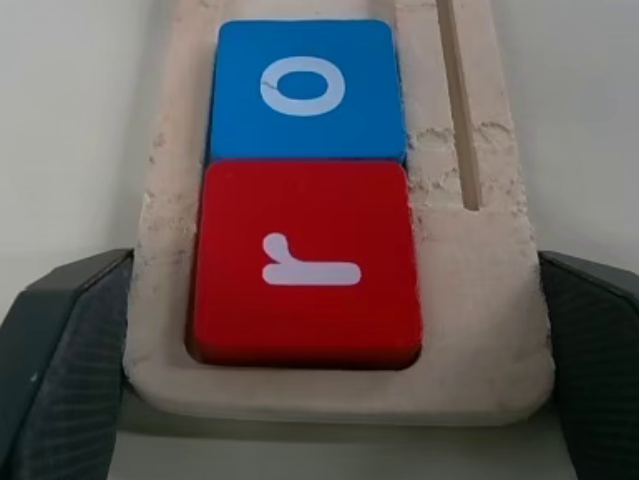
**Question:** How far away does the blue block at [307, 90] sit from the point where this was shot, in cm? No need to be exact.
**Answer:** approximately 11 centimetres

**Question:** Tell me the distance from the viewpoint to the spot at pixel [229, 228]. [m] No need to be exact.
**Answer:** approximately 0.09 metres

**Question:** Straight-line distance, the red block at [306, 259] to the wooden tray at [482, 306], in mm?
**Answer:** approximately 26 millimetres

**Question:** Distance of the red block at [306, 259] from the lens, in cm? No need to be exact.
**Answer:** approximately 9 centimetres

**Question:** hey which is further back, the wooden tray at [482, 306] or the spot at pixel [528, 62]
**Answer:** the spot at pixel [528, 62]

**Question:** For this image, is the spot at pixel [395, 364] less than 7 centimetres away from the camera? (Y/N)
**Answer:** N

